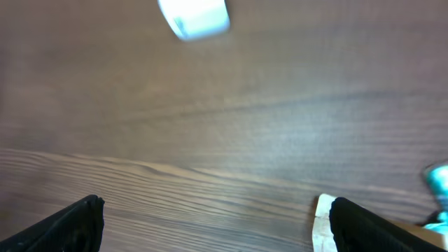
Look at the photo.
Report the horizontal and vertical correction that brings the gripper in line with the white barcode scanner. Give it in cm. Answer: left: 3.8, then up: 7.6
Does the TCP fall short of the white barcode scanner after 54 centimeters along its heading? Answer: no
